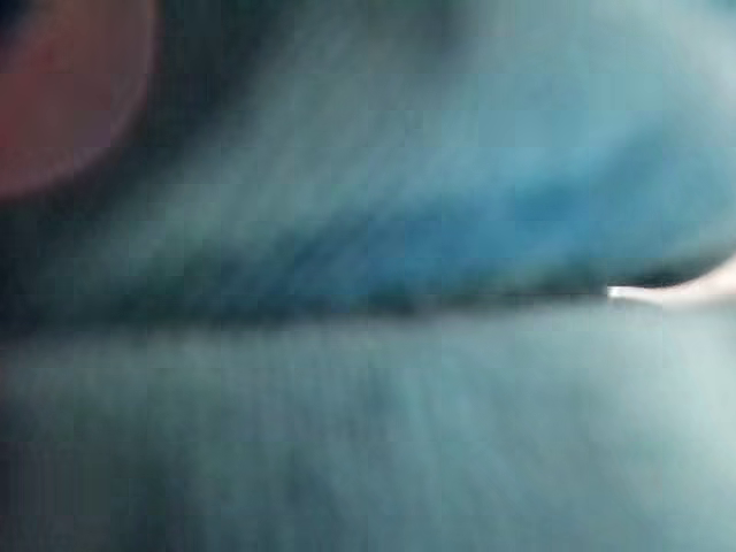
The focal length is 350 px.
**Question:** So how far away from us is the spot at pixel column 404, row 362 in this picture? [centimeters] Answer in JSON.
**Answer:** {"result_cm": 7.6}

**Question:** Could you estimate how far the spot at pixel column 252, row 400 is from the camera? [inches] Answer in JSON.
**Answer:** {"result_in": 3.0}

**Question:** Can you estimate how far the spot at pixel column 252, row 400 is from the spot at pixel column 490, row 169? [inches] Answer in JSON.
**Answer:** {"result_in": 2.7}

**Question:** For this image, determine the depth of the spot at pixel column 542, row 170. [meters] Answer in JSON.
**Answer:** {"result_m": 0.065}

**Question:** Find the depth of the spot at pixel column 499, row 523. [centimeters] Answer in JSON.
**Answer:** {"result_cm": 4.4}

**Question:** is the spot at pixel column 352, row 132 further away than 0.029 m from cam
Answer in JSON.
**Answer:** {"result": true}

